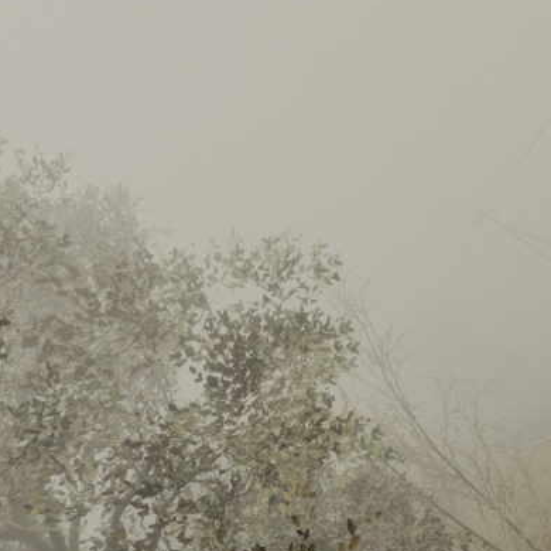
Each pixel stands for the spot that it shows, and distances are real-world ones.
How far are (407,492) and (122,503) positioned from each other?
828cm

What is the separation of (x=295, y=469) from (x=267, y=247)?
361 cm

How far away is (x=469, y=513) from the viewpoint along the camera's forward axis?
23.9m

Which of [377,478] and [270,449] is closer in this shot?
[270,449]

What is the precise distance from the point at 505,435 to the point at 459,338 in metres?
25.9

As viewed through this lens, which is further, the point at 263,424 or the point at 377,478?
the point at 377,478

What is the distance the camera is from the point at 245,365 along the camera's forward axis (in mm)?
6651

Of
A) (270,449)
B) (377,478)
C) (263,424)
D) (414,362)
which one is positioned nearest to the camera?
(270,449)

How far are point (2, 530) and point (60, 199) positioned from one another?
5.84 m

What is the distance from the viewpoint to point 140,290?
6.24 m

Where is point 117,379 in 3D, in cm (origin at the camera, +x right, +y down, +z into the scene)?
(-214, 140, 581)

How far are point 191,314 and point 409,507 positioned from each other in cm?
936

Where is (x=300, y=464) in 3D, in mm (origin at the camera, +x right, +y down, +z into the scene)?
(305, 2677, 6385)

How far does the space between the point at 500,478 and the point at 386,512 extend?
3075 mm

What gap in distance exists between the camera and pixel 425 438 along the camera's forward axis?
1387 cm

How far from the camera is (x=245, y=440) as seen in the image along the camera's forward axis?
5.71m

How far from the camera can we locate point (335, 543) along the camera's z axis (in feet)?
38.6

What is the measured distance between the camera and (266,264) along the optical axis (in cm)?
728

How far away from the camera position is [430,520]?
12152 millimetres

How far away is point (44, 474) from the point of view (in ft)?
19.2

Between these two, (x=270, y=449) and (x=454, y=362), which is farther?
(x=454, y=362)

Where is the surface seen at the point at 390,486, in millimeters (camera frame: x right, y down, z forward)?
(2983, 5689, 12390)

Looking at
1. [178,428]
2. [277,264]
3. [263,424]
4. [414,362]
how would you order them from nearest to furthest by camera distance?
[178,428], [263,424], [277,264], [414,362]
